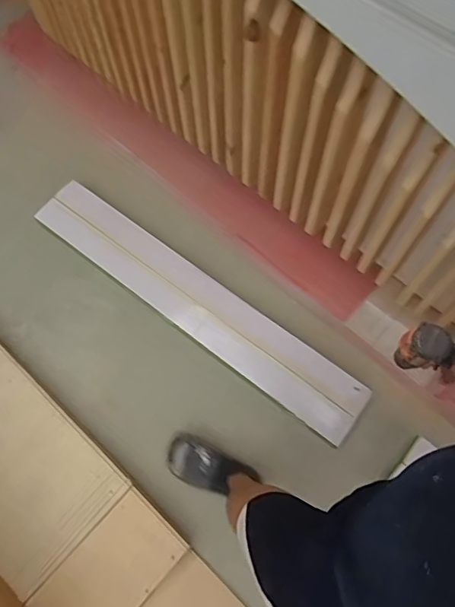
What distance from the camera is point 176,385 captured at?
4.592 ft

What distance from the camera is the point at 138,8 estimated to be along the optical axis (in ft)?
3.833

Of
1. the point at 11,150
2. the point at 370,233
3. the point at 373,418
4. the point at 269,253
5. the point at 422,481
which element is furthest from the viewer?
the point at 11,150

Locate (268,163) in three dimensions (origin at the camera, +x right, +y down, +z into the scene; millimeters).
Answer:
(110, -374, 1271)

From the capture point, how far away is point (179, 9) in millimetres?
1074

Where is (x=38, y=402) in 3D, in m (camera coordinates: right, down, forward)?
(-0.519, 0.273, 1.310)

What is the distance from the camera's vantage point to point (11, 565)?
3.873 ft

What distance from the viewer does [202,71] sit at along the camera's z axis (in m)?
1.196

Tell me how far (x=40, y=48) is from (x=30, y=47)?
1.33 inches

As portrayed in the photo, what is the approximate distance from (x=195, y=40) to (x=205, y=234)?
0.587 m

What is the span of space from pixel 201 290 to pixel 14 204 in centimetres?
68.1

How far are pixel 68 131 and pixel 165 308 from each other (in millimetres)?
762

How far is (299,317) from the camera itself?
4.854ft

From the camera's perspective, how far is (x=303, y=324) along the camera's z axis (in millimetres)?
1470

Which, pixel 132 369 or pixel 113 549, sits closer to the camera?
pixel 113 549

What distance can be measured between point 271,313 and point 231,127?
55.8cm

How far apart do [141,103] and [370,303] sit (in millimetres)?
940

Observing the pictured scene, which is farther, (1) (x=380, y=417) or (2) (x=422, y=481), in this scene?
(1) (x=380, y=417)

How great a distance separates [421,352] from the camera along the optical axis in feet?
2.362

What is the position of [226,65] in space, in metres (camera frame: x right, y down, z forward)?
(-0.003, -0.550, 1.104)

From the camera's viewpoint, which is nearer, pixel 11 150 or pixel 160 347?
pixel 160 347

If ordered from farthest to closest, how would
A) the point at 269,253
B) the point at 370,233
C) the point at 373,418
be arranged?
the point at 269,253 → the point at 373,418 → the point at 370,233

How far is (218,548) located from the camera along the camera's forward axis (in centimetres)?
124.7
